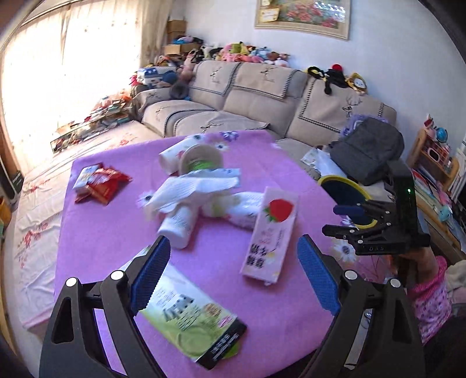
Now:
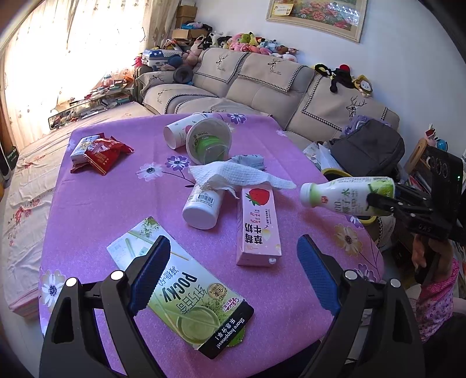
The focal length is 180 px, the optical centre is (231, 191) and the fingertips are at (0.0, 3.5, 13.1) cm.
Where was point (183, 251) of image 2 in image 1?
[180, 275]
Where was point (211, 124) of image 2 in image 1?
[202, 149]
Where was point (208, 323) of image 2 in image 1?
[205, 339]
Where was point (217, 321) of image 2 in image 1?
[213, 337]
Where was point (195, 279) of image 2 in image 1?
[192, 300]
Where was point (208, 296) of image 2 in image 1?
[204, 314]
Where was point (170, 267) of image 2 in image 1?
[169, 291]
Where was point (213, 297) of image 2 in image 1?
[208, 316]
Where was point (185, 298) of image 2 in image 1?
[183, 317]
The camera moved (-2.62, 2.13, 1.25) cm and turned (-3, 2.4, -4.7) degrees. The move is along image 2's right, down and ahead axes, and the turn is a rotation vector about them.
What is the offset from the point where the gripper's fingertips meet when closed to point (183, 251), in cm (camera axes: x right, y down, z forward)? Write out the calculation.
In image 1: (180, 275)
Lens distortion: too large to triangulate
Depth ≈ 19.5 cm
Right of the camera ≈ -5.5 cm
Down from the camera ≈ 6.9 cm
Offset = (right, down, depth) − fingertips = (-5.5, 6.9, 19.5) − (0.0, 3.5, 13.1) = (-5.5, 3.4, 6.4) cm
Between the fingers? no
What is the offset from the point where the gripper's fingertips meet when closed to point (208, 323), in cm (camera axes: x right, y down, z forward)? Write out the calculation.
In image 1: (205, 339)
Lens distortion: too large to triangulate
Depth ≈ 14.3 cm
Right of the camera ≈ -2.3 cm
Down from the camera ≈ 13.3 cm
Offset = (right, down, depth) − fingertips = (-2.3, 13.3, 14.3) − (0.0, 3.5, 13.1) = (-2.3, 9.8, 1.2) cm
Between the fingers? no
